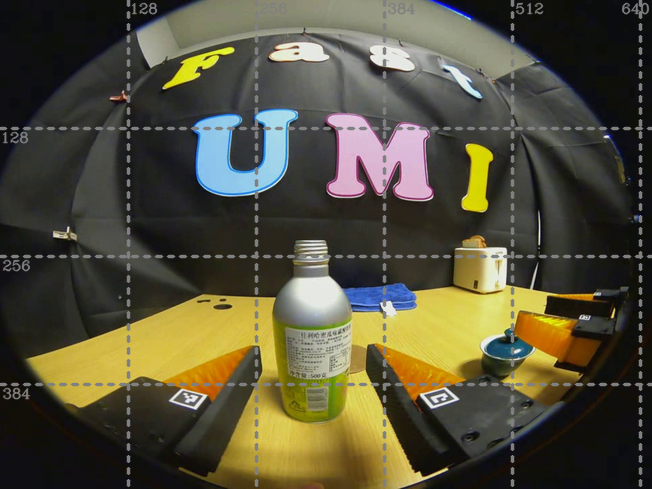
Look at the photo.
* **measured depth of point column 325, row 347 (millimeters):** 150
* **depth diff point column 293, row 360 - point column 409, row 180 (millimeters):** -488
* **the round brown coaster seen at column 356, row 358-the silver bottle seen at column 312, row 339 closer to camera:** silver bottle
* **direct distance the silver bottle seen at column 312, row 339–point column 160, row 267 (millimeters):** 714
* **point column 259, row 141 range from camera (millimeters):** 570
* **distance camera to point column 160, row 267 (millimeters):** 590
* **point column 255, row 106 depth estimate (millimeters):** 544
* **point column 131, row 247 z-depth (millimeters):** 525
